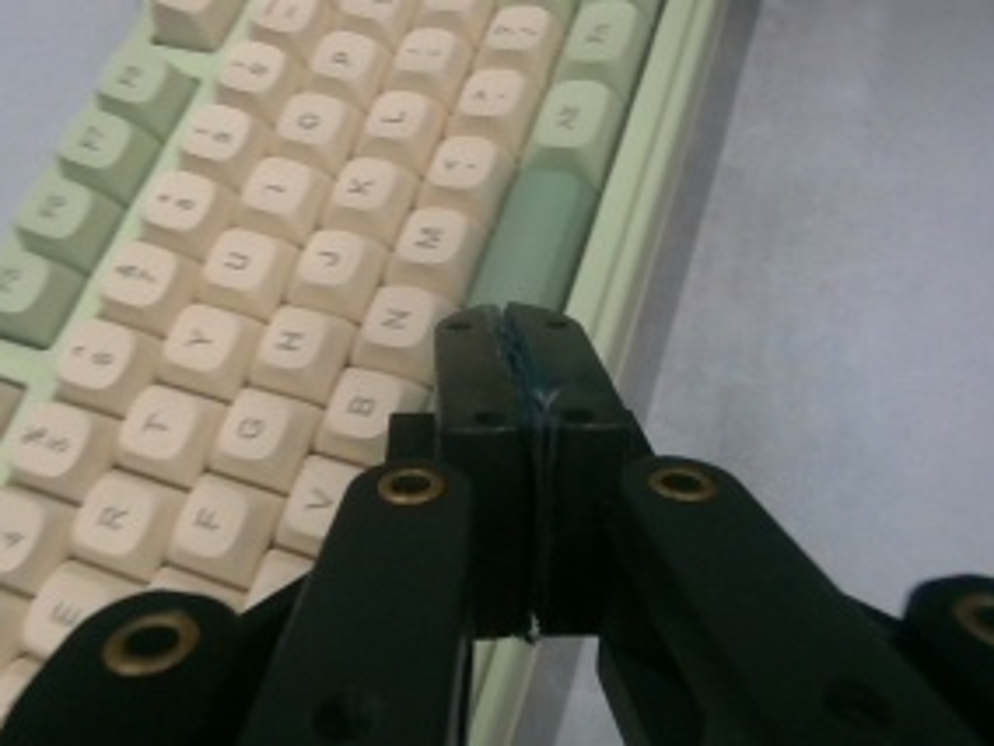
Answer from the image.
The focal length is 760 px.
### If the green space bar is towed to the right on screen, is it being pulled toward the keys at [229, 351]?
no

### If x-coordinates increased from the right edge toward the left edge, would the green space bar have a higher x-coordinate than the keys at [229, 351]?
no

